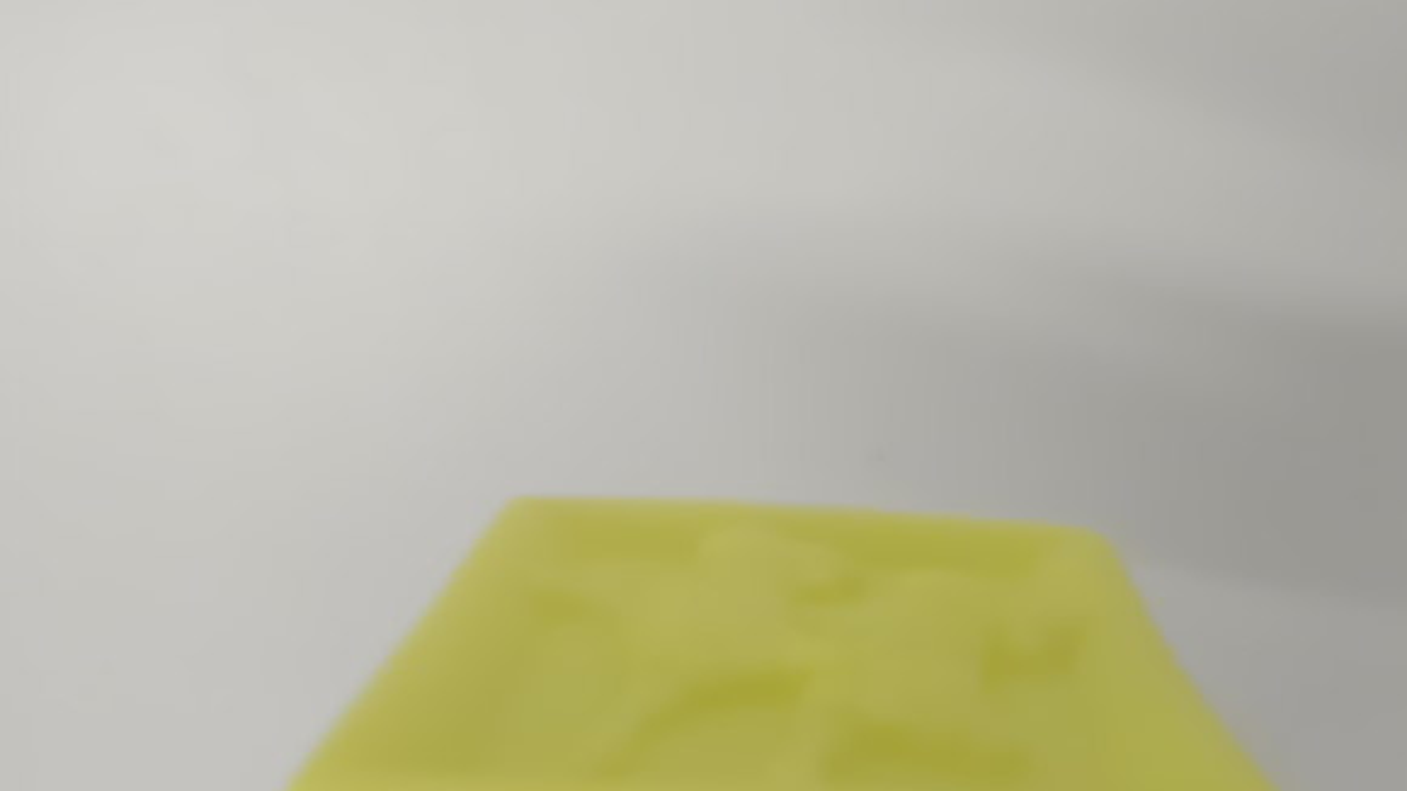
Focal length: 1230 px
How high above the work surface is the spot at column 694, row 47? 0.0 in
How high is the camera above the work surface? 10.4 in
